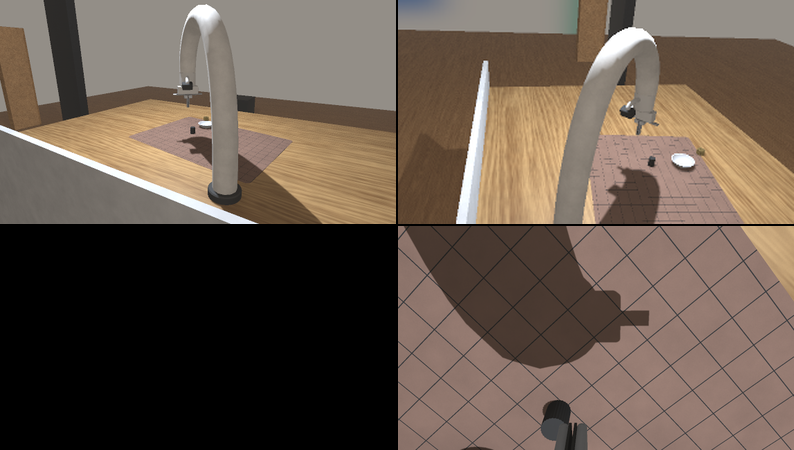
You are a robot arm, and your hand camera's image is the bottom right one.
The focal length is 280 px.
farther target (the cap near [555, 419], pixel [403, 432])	pixel [403, 432]
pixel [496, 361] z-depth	25.1 centimeters
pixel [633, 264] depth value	22.5 centimeters
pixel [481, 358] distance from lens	25.1 centimeters
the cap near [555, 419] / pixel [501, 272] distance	13.0 centimeters
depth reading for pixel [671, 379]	25.4 centimeters
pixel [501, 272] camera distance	22.8 centimeters
